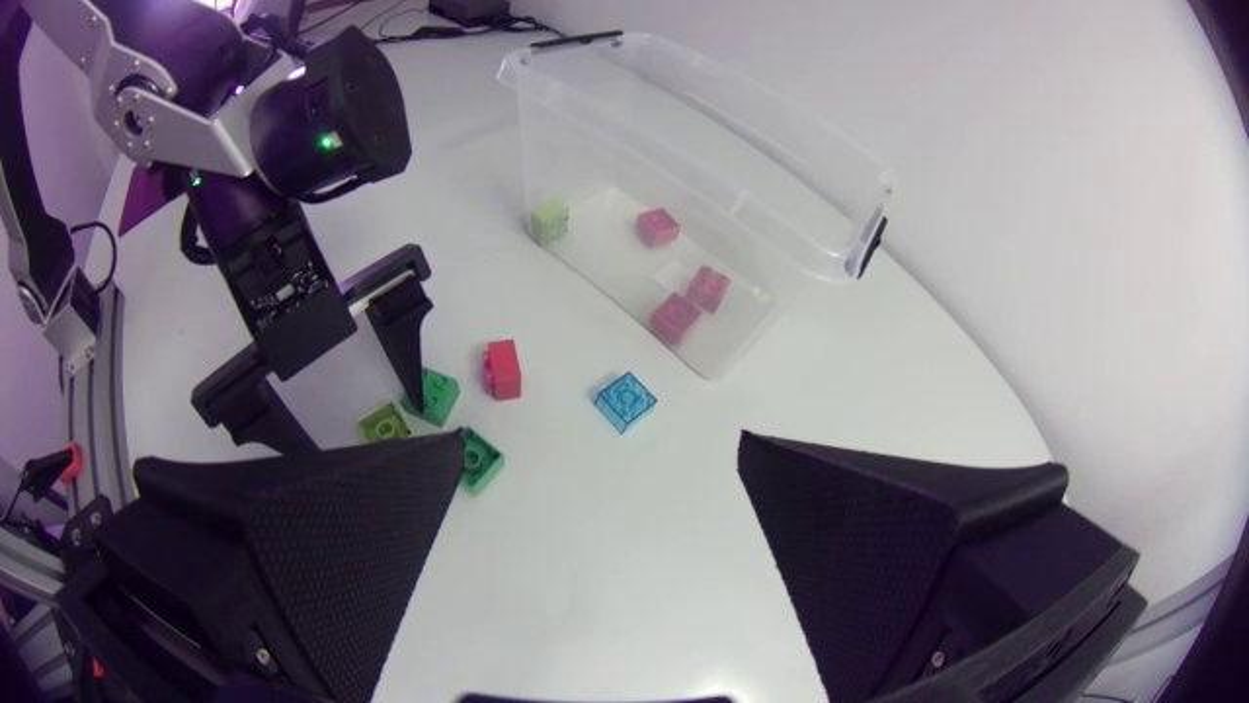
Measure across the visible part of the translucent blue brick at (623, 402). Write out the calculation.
Physical size: about 3.4 cm
Edge pixels: (608, 417), (642, 385)
Apparent size = sqrt((642 - 608)^2 + (417 - 385)^2) = 47 px
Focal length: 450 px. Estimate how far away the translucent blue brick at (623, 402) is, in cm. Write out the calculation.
Depth = focal length * physical size / apparent size = 450 * 3.4 / 47 = 32.6 cm
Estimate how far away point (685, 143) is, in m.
0.406
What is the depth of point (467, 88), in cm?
60.1
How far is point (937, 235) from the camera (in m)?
0.474
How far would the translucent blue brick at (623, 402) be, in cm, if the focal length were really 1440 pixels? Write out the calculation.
Depth = focal length * physical size / apparent size = 1440 * 3.4 / 47 = 104.2 cm
